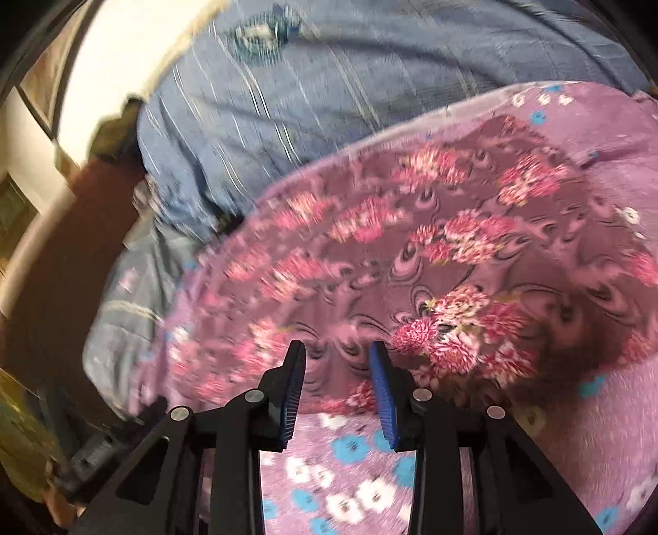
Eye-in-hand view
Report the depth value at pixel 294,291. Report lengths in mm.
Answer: 220
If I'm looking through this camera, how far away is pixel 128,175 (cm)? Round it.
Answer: 58
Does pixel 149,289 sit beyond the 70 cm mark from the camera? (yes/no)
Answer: No.
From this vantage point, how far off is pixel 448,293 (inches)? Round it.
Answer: 6
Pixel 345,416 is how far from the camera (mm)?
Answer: 143
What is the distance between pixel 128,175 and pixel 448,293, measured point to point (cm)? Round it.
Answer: 94
